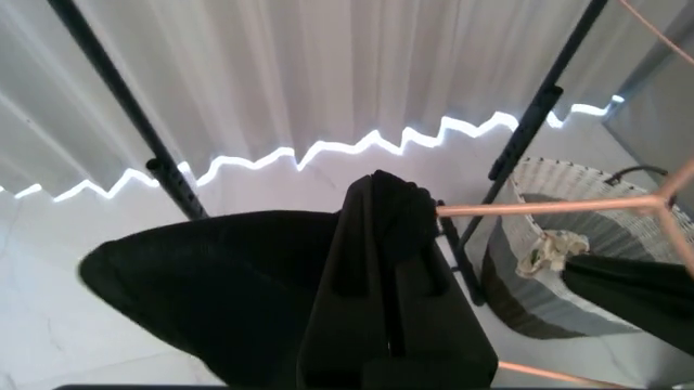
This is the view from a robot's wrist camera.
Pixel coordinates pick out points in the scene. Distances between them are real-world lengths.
Input: Distance between pixel [117, 106] and pixel [67, 346] please
Answer in a sentence.
Output: Pixel [67, 346] lies at a distance from pixel [117, 106] of about 0.78 m.
Input: Please give distance of pixel [431, 98] from pixel [61, 222]. Answer in a sentence.
Output: The actual distance between pixel [431, 98] and pixel [61, 222] is close to 1.51 m.
Input: Camera distance of pixel [475, 126]? Answer in a sentence.
Output: Relative to the camera, pixel [475, 126] sits at a depth of 1.59 m.
Input: What's the depth of pixel [117, 106] in this frame? Answer in a sentence.
Output: Looking through the camera, pixel [117, 106] is about 1.17 m away.
Input: For this image, is pixel [431, 98] less than 0.67 m away from the camera? True or false?
Output: false
